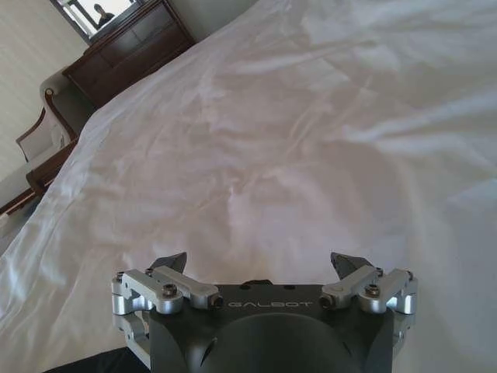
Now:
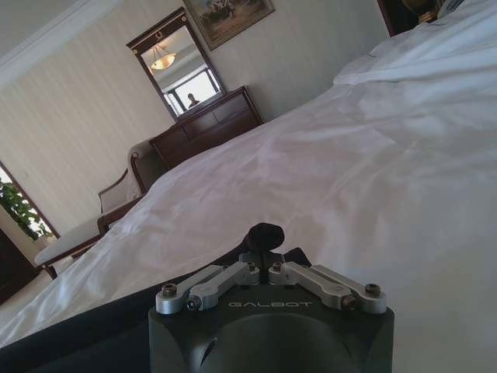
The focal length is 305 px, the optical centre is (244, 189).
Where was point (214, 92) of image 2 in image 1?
[129, 3]
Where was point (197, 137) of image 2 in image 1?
[119, 62]
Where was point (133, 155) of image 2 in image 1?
[47, 93]
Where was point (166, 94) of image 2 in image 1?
[66, 6]
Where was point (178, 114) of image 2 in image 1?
[89, 34]
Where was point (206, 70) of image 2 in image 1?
out of view
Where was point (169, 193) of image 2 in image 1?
[106, 144]
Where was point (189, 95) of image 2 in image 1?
[96, 5]
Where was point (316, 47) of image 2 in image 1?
out of view
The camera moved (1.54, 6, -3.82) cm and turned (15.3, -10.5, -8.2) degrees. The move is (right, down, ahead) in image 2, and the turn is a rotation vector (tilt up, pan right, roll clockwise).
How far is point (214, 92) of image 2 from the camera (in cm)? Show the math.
Same point in image 1: (129, 3)
Lens distortion: small
Without the rotation = (129, 3) rotated by (-15.3, 10.5, 8.2) degrees = (216, 98)
Shift in y = 98 - 92 = 6 px, too small to triangulate
Depth ~ 347.9 cm
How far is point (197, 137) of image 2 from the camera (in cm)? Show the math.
Same point in image 1: (119, 62)
Lens distortion: small
Without the rotation = (119, 62) rotated by (-15.3, 10.5, 8.2) degrees = (198, 143)
Shift in y = 143 - 137 = 6 px, too small to triangulate
Depth ~ 320.4 cm
